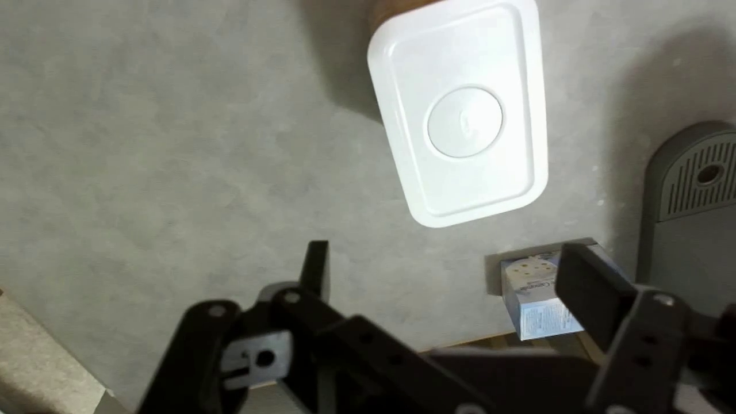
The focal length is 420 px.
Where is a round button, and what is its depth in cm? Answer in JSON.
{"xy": [466, 117], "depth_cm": 28.5}
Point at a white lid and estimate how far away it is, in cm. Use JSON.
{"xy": [456, 50], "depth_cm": 26.0}
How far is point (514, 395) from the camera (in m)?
0.084
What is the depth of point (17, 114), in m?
0.436
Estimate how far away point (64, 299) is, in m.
0.585
